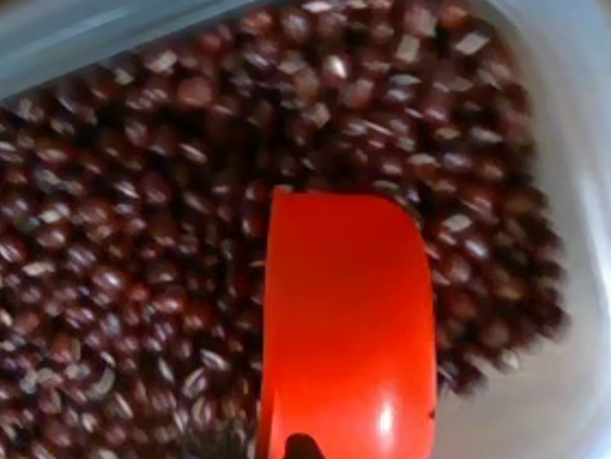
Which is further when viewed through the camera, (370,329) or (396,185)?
(396,185)

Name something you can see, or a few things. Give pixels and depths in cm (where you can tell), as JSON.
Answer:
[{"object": "clear tub", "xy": [607, 190]}, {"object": "beans", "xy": [131, 279], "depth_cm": 14.9}, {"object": "orange-red scoop", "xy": [346, 342], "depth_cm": 11.3}]

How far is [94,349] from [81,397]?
0.044ft

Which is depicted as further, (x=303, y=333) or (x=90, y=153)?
(x=90, y=153)

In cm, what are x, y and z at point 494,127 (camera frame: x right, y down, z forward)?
(3.5, -1.9, 13.1)

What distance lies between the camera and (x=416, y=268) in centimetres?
12.2

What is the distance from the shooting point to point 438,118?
132 millimetres

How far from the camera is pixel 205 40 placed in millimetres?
130

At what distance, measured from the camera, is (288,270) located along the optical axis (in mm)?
118

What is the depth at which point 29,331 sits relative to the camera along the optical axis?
0.15m

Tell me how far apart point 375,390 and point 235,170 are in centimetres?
5.3

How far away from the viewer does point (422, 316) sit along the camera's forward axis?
11.8cm

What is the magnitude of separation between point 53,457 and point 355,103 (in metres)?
0.11

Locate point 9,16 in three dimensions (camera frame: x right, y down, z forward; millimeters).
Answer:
(-48, -34, 110)

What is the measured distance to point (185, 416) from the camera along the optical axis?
160 millimetres

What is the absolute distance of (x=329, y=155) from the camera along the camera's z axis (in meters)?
0.14
